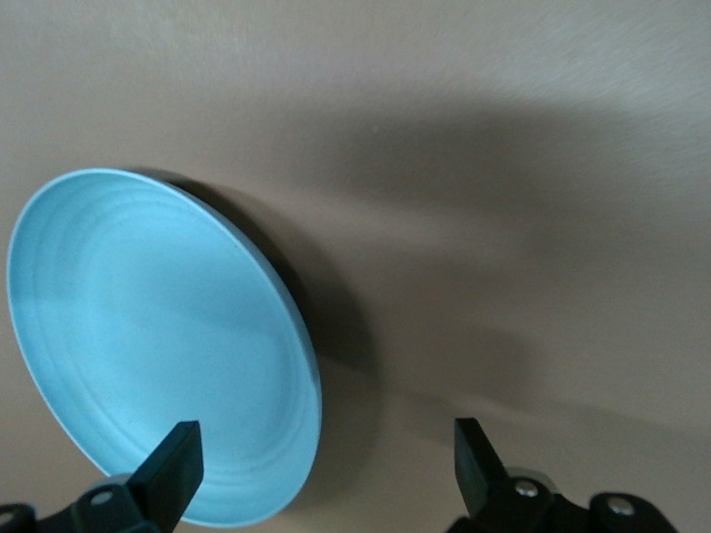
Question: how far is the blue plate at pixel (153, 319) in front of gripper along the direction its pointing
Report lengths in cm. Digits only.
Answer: 7.6

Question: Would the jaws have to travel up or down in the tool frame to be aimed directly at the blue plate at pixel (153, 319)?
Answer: up

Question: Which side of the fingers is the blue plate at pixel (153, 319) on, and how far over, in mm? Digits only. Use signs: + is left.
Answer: 101

